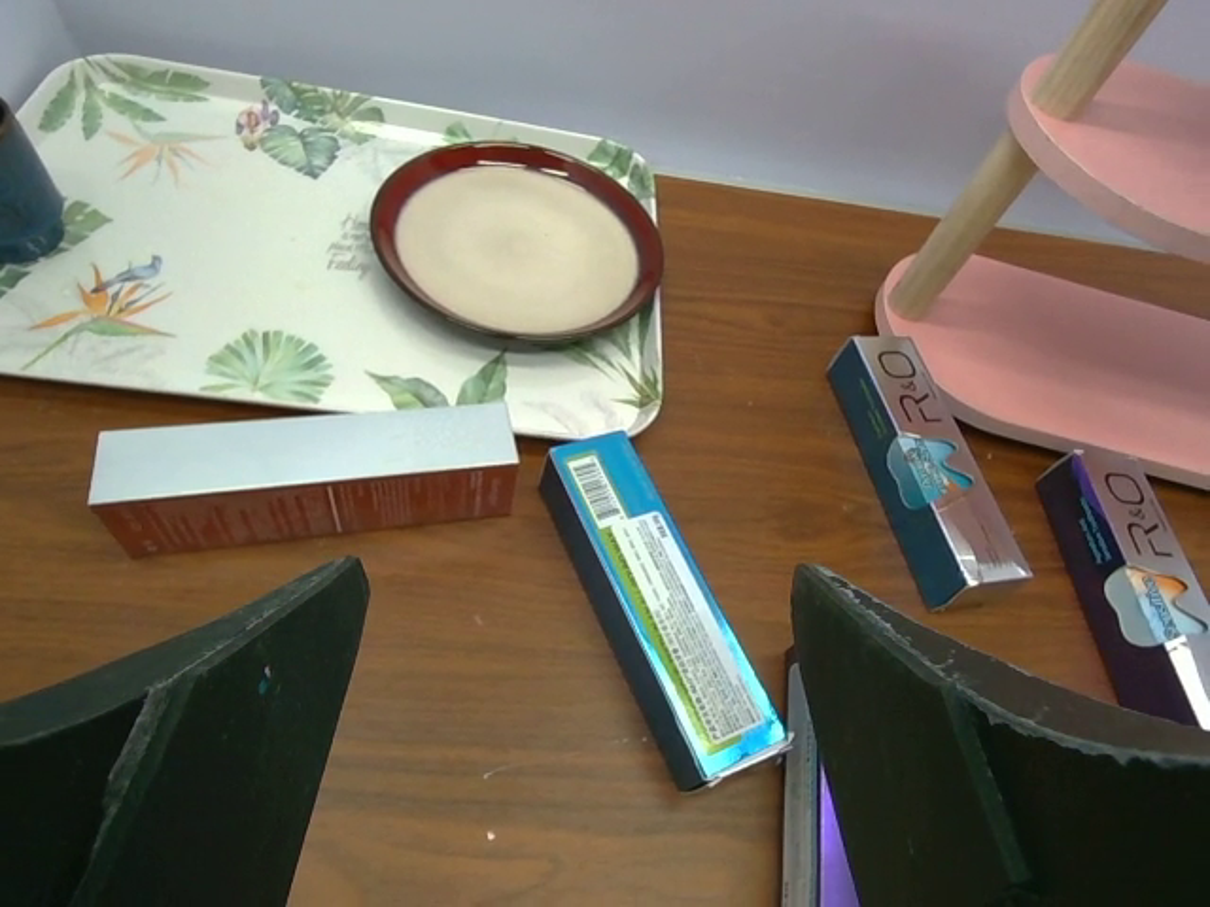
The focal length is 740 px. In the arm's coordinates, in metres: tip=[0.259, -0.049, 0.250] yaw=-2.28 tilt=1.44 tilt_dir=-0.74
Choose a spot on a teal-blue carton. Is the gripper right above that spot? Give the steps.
Teal-blue carton: at (715, 726)
Spot straight below the gripper: (504, 798)
Error right in the picture: about 0.093 m
Error up in the picture: about 0.027 m
Picture right, in the arm's axes = (cos(yaw), sin(yaw)) = (cos(-2.28), sin(-2.28)) = (-0.651, -0.759)
Picture up, in the arm's axes = (-sin(yaw), cos(yaw)) = (0.759, -0.651)
Move = error right * picture right + error up * picture up = 0.093 * (-0.651, -0.759) + 0.027 * (0.759, -0.651) = (-0.040, -0.088) m
Target = tip + move = (0.259, -0.049) + (-0.040, -0.088) = (0.219, -0.137) m
Length of the move = sqrt((-0.040)^2 + (-0.088)^2) = 0.097 m
Lined up (within 0.02 m)? 0.097 >= 0.02, so no
